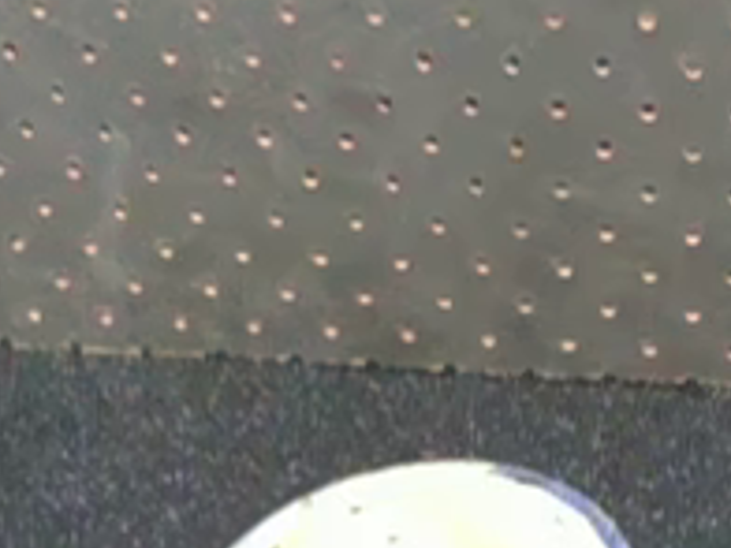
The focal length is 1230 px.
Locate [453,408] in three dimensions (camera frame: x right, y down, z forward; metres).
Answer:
(0.028, 0.041, 0.379)

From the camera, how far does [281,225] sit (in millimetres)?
392

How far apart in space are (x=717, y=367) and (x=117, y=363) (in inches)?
7.74

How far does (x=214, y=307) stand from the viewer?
0.41 meters

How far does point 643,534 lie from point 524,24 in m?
0.14

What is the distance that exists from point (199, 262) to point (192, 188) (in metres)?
0.03

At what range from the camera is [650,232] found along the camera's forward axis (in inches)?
13.75

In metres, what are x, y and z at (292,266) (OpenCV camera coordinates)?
(-0.020, -0.002, 0.397)

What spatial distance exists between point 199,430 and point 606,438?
0.12m

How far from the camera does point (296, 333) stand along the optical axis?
40.9 centimetres

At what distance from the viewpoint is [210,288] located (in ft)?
1.35

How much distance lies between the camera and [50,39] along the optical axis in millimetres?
389

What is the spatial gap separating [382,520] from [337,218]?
5.05 inches

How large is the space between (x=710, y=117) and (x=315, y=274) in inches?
5.33

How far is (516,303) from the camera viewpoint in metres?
0.38

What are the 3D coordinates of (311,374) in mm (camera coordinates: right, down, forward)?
(-15, 32, 408)

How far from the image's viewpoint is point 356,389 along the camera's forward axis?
39.6 centimetres

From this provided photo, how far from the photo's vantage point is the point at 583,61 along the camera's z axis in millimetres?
334
